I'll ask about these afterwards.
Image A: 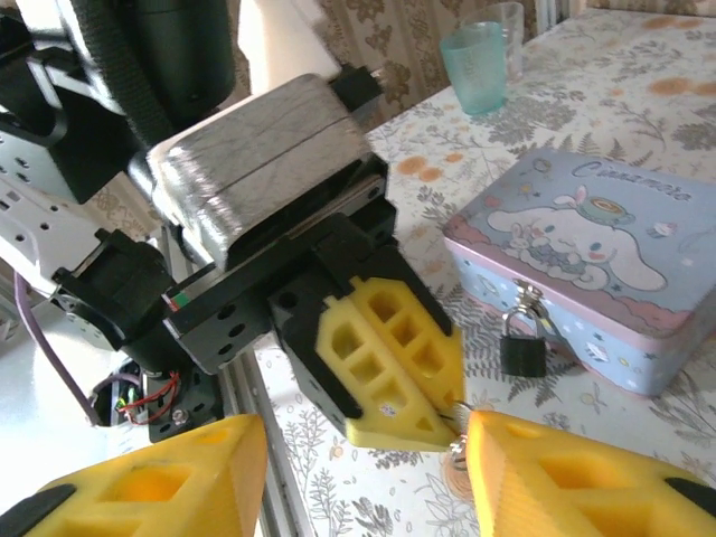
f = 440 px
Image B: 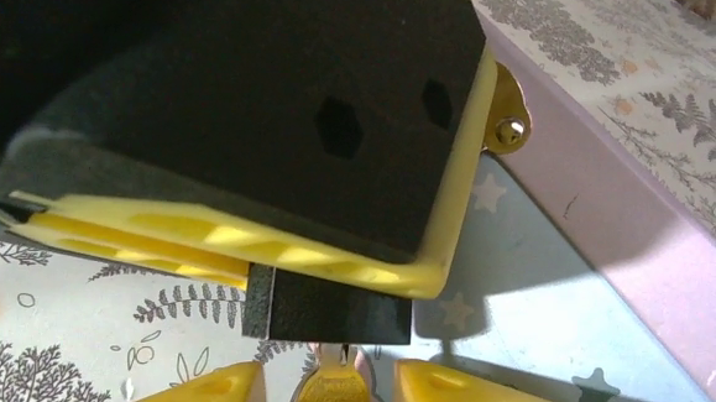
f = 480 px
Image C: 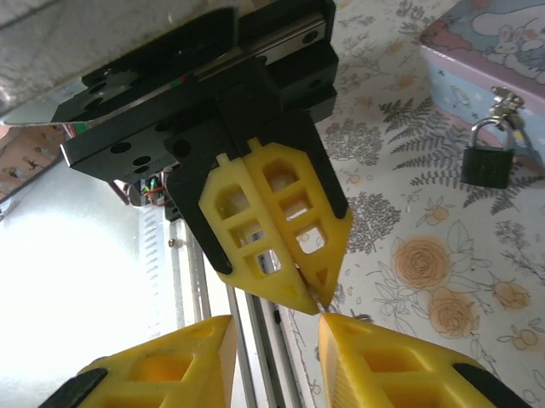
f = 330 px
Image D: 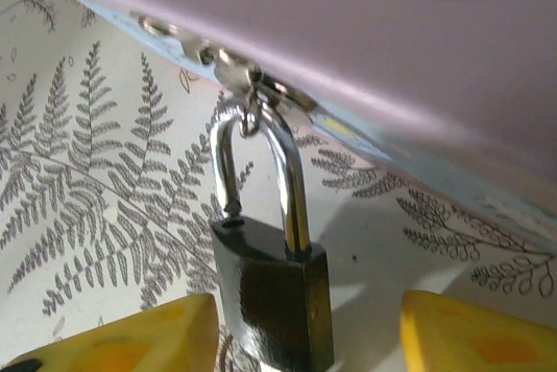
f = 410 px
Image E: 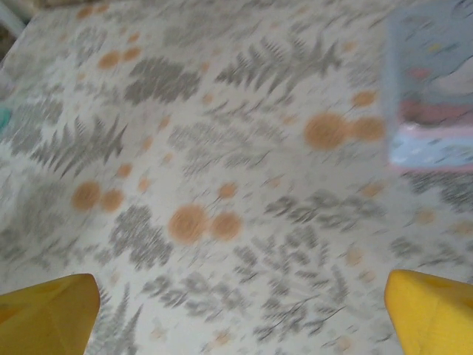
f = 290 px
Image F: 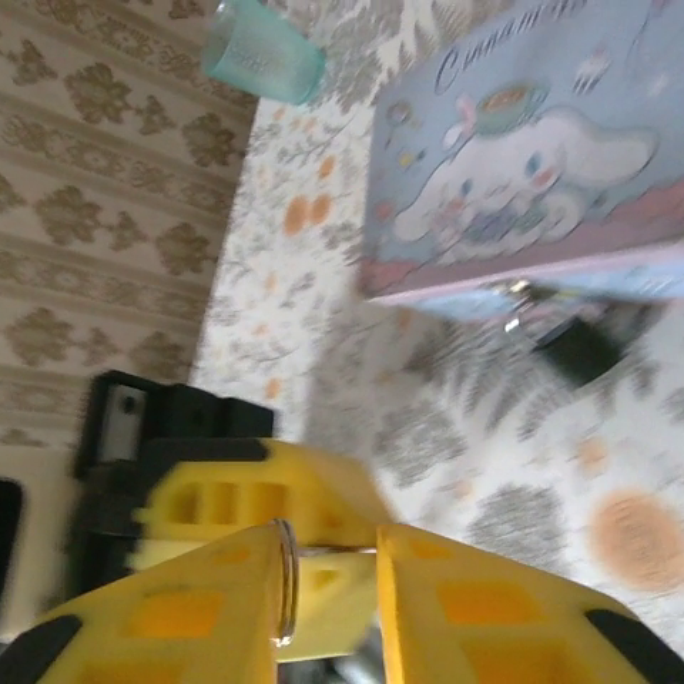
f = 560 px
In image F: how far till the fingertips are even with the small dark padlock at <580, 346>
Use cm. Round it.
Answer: 16 cm or so.
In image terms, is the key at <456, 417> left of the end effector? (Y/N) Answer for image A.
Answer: N
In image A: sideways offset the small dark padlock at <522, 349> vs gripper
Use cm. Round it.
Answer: Close to 11 cm to the right.
